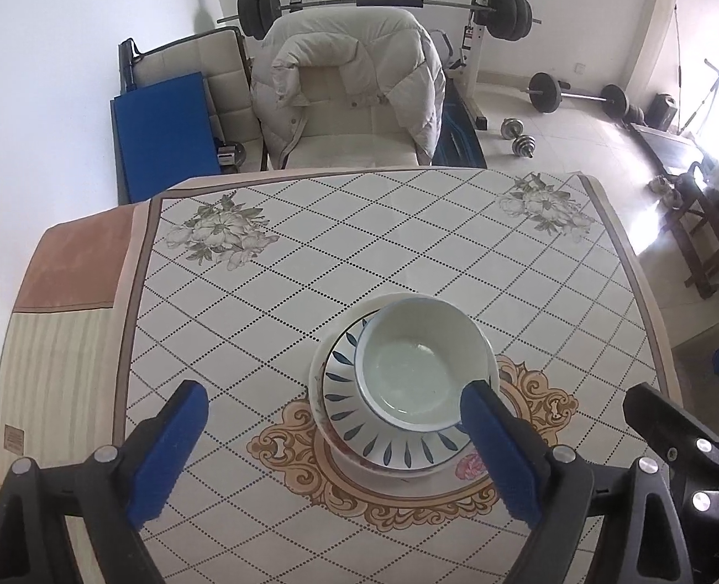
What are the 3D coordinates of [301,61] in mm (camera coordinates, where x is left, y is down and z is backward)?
(145, -625, -752)

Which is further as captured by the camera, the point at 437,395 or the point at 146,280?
the point at 146,280

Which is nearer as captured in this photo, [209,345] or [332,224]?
[209,345]

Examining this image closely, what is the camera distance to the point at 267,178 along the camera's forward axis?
0.532 m

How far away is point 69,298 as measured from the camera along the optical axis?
0.428 m

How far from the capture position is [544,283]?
43.5 cm

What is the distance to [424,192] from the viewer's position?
50.8cm

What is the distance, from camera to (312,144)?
98.9 centimetres

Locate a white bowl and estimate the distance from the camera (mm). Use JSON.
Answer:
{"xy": [427, 359], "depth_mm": 322}

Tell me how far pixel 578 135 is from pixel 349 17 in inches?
72.18

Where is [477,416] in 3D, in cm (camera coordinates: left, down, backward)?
(-4.1, 4.3, -10.6)

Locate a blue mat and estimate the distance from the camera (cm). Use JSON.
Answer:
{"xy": [165, 133], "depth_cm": 79.0}

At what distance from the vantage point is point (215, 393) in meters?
0.372

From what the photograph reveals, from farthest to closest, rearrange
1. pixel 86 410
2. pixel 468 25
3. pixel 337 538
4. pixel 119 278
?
pixel 468 25 > pixel 119 278 > pixel 86 410 > pixel 337 538

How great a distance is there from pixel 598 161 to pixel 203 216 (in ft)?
7.184

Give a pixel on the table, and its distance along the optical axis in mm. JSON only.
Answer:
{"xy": [386, 244], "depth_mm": 464}

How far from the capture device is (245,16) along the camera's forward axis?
1117 millimetres

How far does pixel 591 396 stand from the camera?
0.360 meters

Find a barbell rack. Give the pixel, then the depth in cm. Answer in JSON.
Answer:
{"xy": [386, 2], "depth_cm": 120.3}

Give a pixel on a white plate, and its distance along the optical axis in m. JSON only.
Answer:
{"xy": [316, 385], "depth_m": 0.341}

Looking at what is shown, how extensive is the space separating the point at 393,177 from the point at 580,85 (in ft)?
8.502

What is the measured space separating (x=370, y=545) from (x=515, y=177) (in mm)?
587

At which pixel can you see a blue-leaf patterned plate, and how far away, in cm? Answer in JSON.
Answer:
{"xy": [386, 441], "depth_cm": 32.7}
